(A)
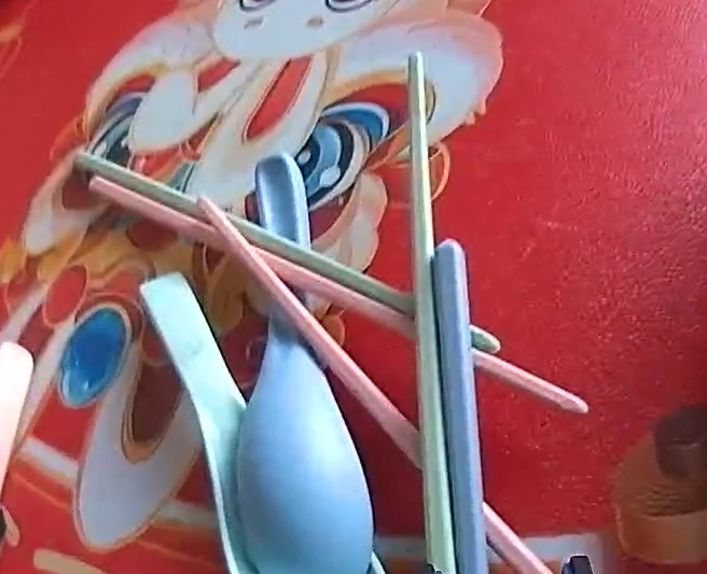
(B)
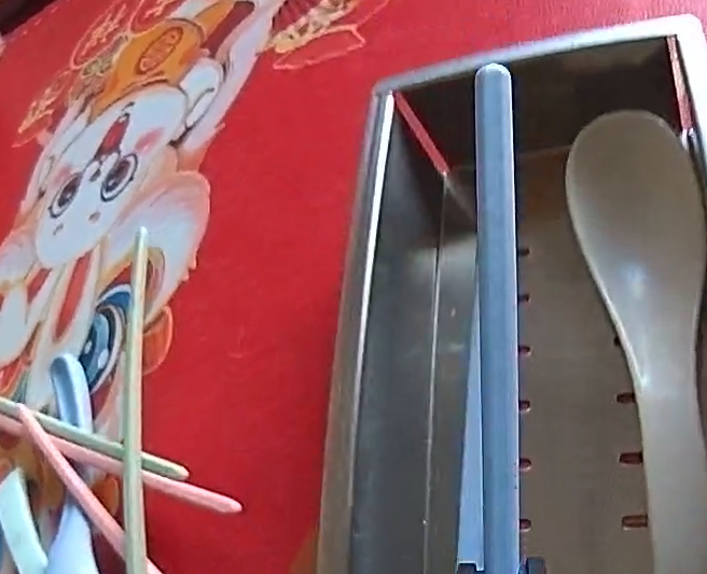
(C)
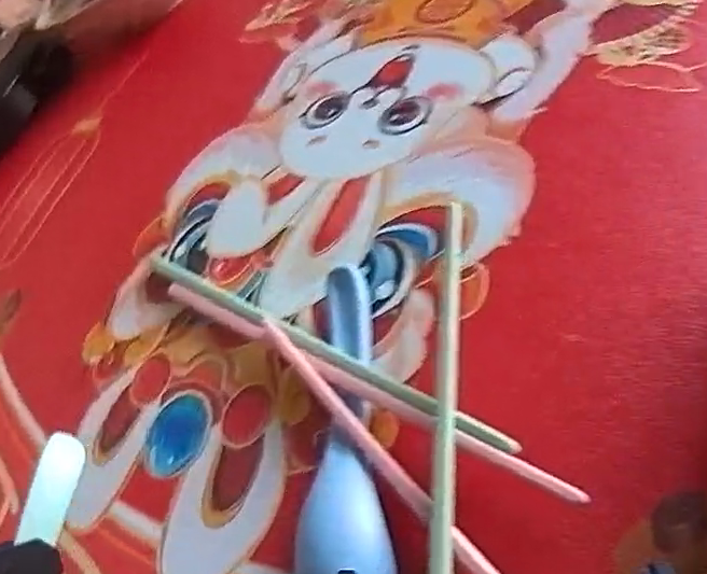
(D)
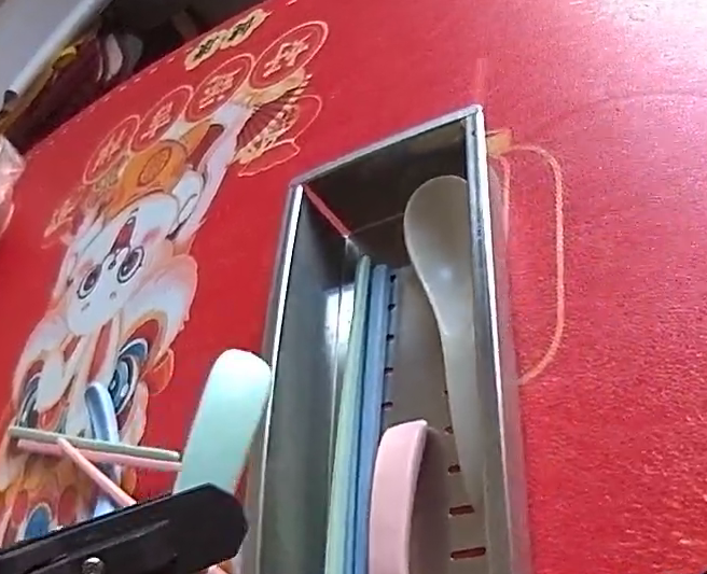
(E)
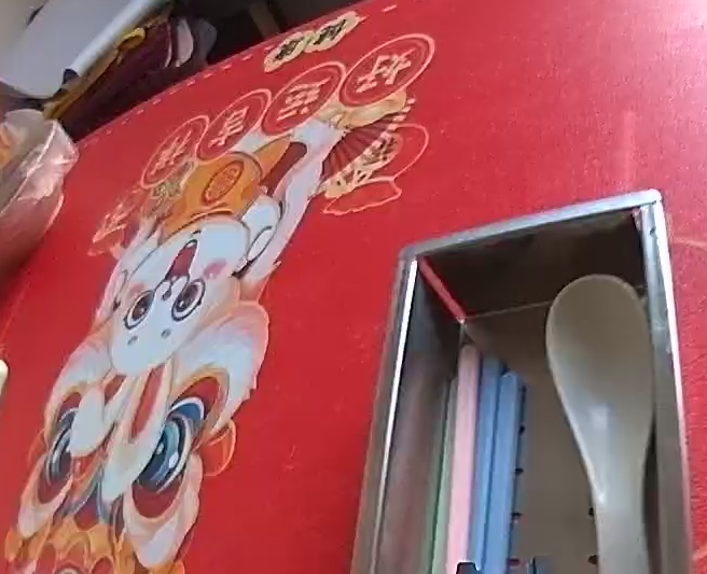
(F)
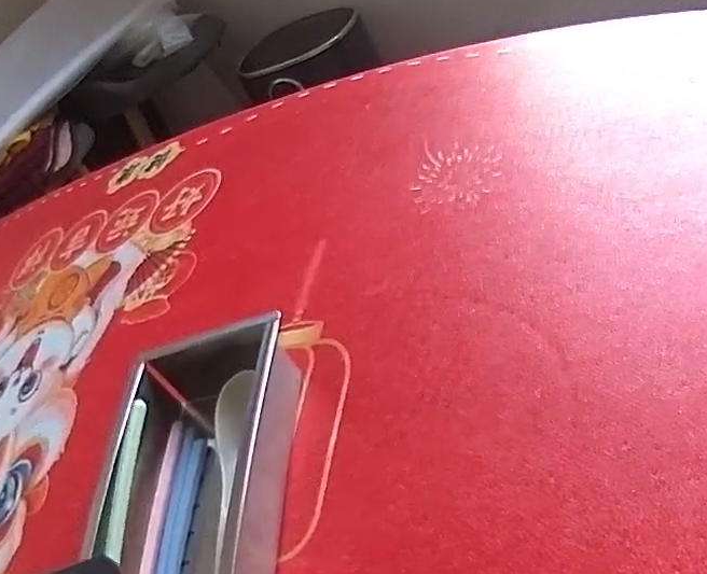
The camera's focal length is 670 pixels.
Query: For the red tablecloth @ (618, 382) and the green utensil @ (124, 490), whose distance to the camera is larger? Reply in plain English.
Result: I think the green utensil.
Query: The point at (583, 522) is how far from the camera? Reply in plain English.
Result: About 230 millimetres.
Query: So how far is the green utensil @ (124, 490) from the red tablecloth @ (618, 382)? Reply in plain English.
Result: 243 millimetres or so.
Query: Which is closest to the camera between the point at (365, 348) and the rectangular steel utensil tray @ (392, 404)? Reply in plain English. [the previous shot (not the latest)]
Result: That's the rectangular steel utensil tray @ (392, 404).
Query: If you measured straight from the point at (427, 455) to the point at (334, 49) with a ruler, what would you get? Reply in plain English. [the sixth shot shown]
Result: ~997 millimetres
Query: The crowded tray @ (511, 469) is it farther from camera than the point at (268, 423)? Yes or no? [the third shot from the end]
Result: No.
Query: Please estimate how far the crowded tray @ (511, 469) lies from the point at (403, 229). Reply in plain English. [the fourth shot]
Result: Looks like 153 millimetres.
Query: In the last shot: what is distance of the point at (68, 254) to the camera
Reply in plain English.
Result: Close to 626 millimetres.
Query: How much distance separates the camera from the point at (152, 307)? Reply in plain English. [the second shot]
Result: Maybe 273 millimetres.
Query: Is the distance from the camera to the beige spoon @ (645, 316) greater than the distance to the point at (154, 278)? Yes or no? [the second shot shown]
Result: No.
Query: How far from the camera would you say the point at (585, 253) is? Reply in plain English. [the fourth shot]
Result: Roughly 253 millimetres from the viewpoint.
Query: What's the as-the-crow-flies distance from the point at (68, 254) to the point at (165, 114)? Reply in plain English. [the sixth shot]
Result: approx 916 millimetres
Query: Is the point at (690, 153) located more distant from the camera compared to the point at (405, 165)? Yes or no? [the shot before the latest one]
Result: No.
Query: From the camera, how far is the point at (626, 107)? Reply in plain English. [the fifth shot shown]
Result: Somewhere near 299 millimetres.
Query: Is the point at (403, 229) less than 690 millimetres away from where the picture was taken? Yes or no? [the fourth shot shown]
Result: Yes.
